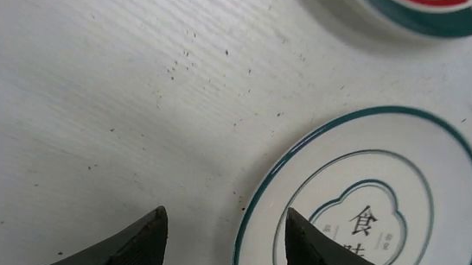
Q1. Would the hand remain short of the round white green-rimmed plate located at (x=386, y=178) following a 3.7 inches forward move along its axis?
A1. no

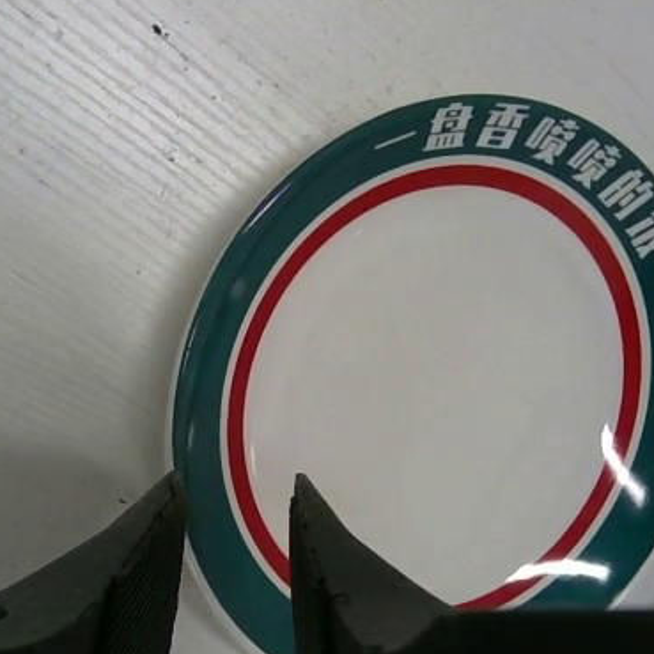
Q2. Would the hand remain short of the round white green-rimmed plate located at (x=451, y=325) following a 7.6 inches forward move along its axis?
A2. no

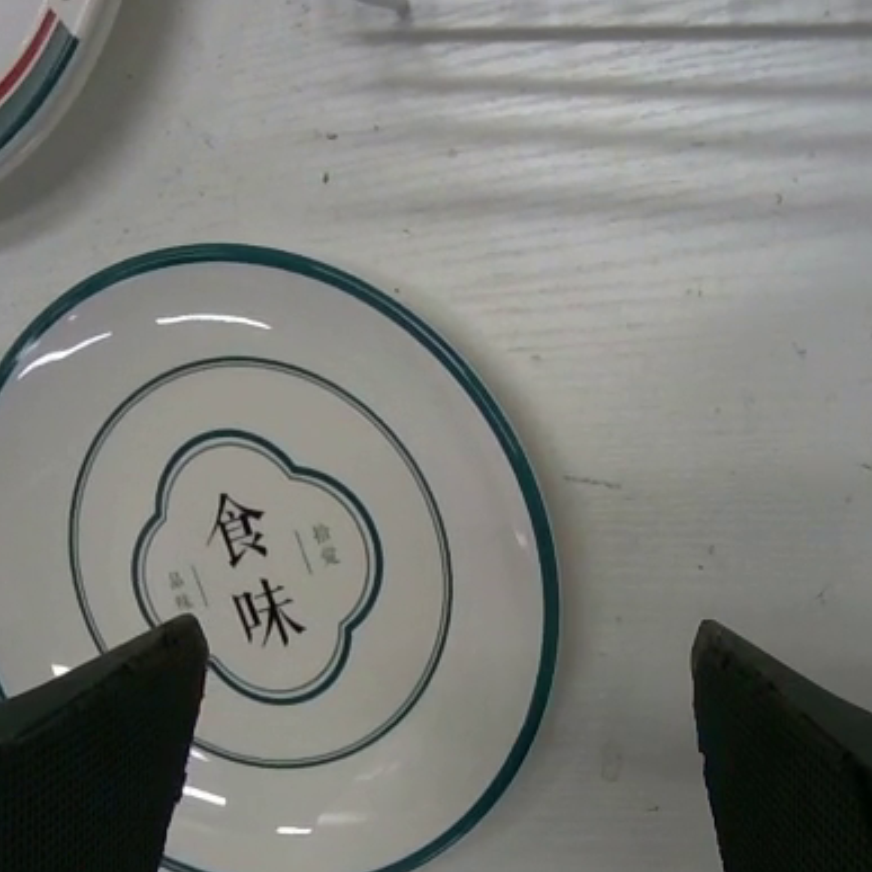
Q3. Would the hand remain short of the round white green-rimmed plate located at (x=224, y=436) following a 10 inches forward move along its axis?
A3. no

